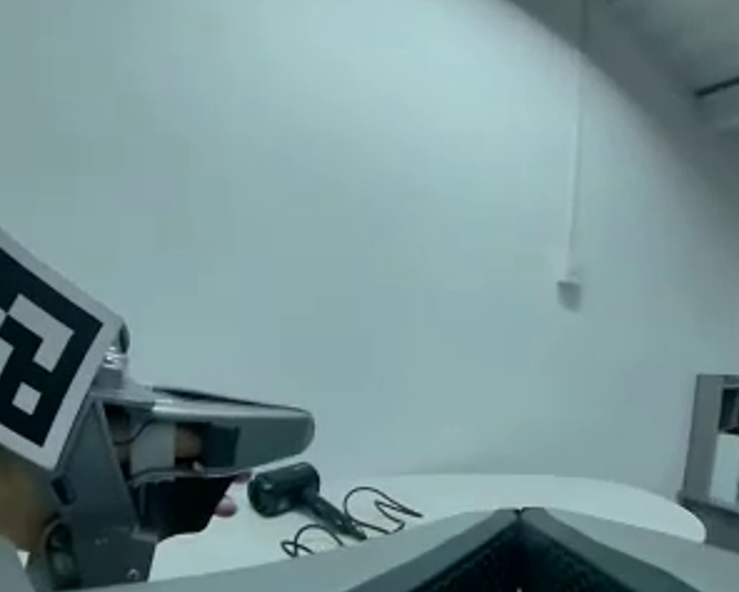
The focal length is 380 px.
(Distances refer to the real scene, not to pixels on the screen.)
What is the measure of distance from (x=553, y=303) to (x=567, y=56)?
92.2cm

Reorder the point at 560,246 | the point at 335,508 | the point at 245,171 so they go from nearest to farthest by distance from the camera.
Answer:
the point at 335,508 < the point at 245,171 < the point at 560,246

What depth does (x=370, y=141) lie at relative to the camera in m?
0.887

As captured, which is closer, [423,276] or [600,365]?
[423,276]

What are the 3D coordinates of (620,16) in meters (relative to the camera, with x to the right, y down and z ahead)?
(0.998, -1.335, 1.252)

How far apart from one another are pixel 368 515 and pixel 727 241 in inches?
93.03

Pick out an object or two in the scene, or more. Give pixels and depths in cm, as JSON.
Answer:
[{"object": "hair dryer", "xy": [285, 493], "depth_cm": 65.4}]

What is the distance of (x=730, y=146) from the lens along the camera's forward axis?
5.306 ft

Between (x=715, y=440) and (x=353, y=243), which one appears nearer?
(x=353, y=243)

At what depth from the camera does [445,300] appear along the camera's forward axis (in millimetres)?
930

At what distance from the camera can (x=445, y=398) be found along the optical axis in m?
0.918

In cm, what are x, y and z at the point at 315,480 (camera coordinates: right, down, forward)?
(-11.7, 34.1, 69.7)

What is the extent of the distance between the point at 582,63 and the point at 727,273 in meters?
1.529

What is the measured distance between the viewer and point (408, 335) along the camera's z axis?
89.7 cm

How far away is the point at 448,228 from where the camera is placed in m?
0.941

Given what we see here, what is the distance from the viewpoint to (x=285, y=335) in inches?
32.05

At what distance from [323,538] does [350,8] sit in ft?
3.734

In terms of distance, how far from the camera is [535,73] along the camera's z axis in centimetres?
106.0
